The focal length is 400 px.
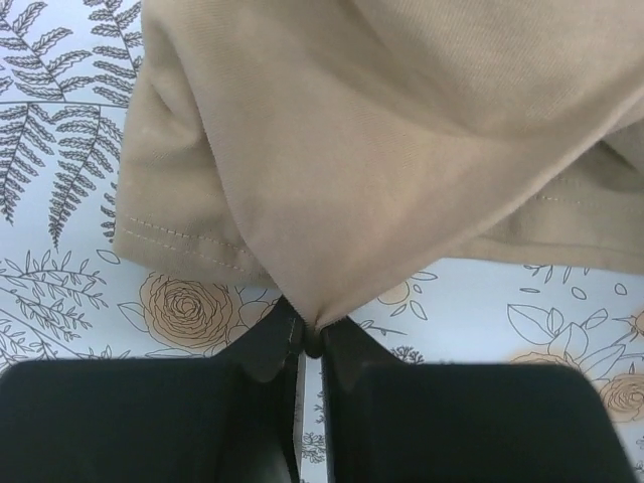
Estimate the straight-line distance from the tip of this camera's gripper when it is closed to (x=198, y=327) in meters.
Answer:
0.049

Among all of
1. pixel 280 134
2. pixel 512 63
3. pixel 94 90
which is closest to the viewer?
pixel 512 63

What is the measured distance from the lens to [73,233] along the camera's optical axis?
0.480 feet

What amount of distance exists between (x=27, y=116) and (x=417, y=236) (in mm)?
134

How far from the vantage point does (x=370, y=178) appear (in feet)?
0.349

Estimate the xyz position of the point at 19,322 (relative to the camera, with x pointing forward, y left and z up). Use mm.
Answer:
(161, 121, -32)

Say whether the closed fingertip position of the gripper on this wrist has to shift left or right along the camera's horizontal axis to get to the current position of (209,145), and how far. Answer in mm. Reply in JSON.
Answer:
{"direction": "left", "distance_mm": 29}

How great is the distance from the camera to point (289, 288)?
112 millimetres

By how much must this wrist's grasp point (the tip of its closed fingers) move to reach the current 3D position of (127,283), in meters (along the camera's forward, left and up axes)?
(0.004, 0.071, 0.003)

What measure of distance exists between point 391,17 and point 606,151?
0.268 ft

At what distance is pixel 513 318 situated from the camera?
6.05 inches

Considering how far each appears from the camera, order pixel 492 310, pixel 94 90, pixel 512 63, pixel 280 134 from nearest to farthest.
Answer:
1. pixel 512 63
2. pixel 280 134
3. pixel 94 90
4. pixel 492 310

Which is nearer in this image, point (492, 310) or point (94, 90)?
point (94, 90)

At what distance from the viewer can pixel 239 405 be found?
0.144ft

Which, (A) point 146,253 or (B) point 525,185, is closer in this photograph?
(B) point 525,185

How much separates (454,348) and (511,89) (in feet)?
0.350

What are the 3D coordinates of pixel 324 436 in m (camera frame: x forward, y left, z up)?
(0.177, -0.005, -0.086)

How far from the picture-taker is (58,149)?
0.136 metres

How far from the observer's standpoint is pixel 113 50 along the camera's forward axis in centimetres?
12.4

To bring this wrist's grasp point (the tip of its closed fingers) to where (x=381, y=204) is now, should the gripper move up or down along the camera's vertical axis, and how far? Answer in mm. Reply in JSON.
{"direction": "up", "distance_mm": 29}

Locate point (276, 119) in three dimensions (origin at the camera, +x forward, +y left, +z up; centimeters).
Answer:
(10.4, 1.0, 3.3)

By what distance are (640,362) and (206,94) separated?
0.192m

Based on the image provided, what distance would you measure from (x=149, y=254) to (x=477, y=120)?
109 millimetres

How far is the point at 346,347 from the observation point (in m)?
0.086

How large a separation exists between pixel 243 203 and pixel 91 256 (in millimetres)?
78

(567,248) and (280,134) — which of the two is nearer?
(280,134)

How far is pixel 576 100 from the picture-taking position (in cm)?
8.5
